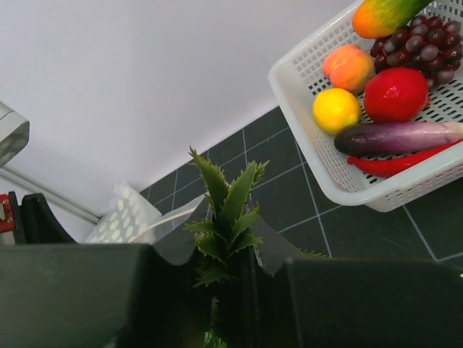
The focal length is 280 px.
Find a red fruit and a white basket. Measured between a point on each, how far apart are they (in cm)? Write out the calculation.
Red fruit: pixel (395, 94), depth ~ 35.7 cm
White basket: pixel (295, 124), depth ~ 38.4 cm
Gap across the image ~ 12.6 cm
Depth gap = 38.4 - 35.7 = 2.7 cm
Total distance = sqrt(gap across the image**2 + depth gap**2) = sqrt(12.6**2 + 2.7**2) = 12.9 cm
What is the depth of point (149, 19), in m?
0.507
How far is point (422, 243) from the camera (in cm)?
30.7
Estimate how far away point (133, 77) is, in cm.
58.4
